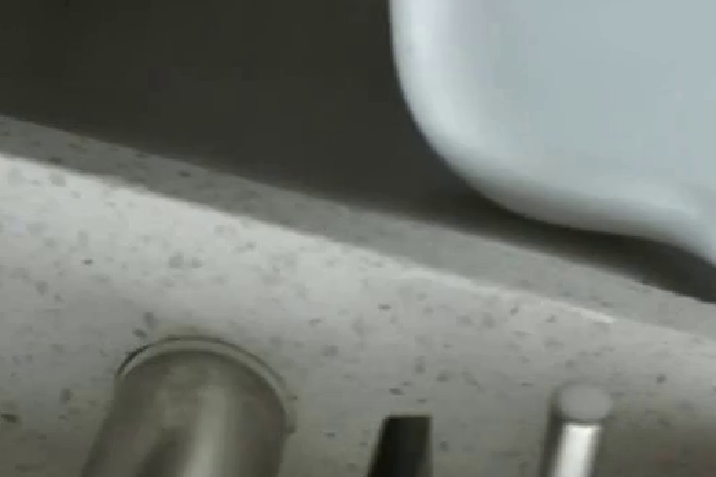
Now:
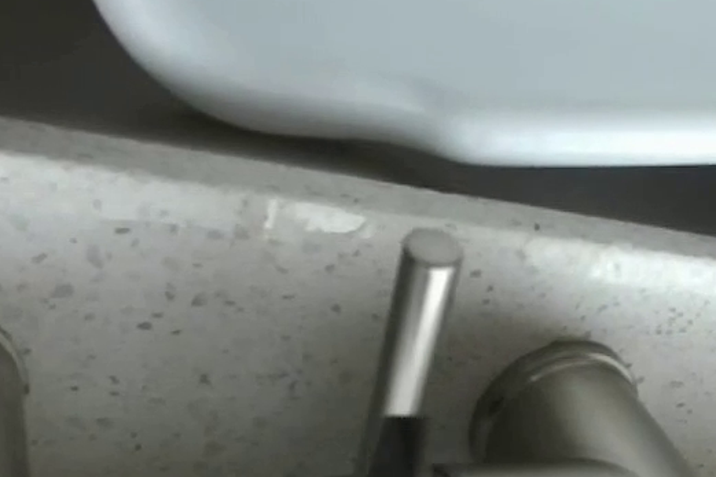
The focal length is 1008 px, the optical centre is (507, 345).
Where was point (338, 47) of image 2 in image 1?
[623, 148]
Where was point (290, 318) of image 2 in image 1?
[529, 404]
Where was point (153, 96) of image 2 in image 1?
[446, 180]
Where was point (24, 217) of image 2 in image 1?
[304, 286]
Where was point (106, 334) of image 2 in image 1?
[363, 393]
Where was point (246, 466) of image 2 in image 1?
out of view
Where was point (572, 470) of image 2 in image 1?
out of view
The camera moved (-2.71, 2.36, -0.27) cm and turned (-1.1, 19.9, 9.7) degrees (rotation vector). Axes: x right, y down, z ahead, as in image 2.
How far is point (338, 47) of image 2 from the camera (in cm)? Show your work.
In image 1: (623, 148)
Lens distortion: small
Without the rotation = (623, 148) rotated by (1.1, -19.9, -9.7) degrees = (231, 135)
Disparity in x = 231 - 338 = -107 px
Pixels from centre = 231 - 507 = -276 px
Depth = (focal length × move right - pixels from centre × move ahead) / disparity = (1008 × (-2.71) - (-276) × (-0.27)) / (-107) = (-2731.68 - 74.52) / (-107) = -2806.2 / (-107) = 26.2 cm
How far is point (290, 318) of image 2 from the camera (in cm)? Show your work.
In image 1: (529, 404)
Lens distortion: small
Without the rotation = (529, 404) rotated by (1.1, -19.9, -9.7) degrees = (178, 413)
Disparity in x = 178 - 290 = -112 px
Pixels from centre = 178 - 507 = -329 px
Depth = (focal length × move right - pixels from centre × move ahead) / disparity = (1008 × (-2.71) - (-329) × (-0.27)) / (-112) = (-2731.68 - 88.83) / (-112) = -2820.51 / (-112) = 25.2 cm
